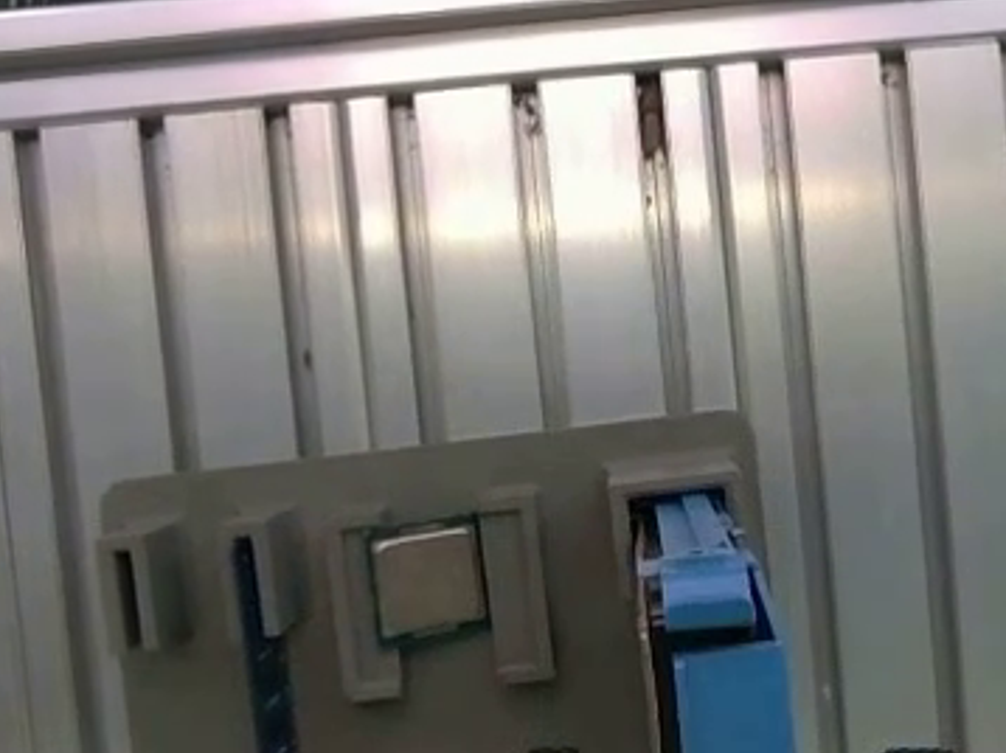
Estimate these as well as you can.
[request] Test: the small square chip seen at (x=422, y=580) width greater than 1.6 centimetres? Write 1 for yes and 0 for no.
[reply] 1
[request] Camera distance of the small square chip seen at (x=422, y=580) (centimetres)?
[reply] About 34.3 centimetres from the camera.
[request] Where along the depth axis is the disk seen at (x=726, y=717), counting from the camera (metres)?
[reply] 0.203 metres or so.
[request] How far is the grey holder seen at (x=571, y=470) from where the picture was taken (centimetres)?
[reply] 35.2 centimetres or so.
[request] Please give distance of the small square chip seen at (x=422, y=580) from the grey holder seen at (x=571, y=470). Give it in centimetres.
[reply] Estimated: 5.7 centimetres.
